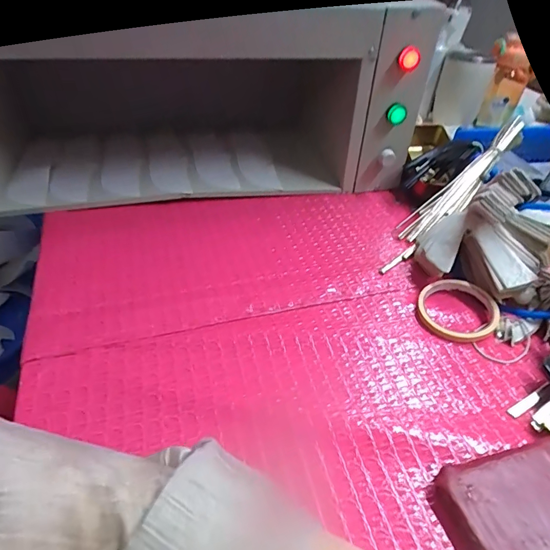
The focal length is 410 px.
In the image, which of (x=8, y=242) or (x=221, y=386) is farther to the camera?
(x=8, y=242)

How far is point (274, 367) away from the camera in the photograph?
43.1 cm

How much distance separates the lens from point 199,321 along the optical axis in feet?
1.55

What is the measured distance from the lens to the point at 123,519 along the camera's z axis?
135mm

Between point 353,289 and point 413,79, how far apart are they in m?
0.32

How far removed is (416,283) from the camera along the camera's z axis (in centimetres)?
54.2

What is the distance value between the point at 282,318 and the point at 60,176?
48.3 centimetres

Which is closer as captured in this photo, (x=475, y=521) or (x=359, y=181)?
(x=475, y=521)

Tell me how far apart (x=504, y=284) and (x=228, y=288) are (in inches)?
12.96

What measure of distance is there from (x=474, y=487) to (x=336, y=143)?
0.92 m

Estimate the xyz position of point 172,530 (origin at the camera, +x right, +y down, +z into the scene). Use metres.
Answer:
(-0.033, 0.083, 0.134)

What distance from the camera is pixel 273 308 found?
49.5 cm

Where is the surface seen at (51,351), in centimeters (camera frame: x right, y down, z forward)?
(-23.7, 8.1, 43.5)

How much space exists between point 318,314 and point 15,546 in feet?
1.29

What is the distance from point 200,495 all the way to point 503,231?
48.0cm

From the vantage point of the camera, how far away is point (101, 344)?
441mm

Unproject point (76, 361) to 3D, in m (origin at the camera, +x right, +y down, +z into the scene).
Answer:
(-0.208, 0.091, 0.430)

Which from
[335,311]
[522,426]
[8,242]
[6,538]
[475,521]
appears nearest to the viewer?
[6,538]

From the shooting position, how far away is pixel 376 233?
0.63 m

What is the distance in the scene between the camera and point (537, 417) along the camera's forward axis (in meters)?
0.39

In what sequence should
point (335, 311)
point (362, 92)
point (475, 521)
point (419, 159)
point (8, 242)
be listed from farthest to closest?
point (8, 242), point (419, 159), point (362, 92), point (335, 311), point (475, 521)

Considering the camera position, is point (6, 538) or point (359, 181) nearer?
point (6, 538)

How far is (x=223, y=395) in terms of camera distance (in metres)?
0.40
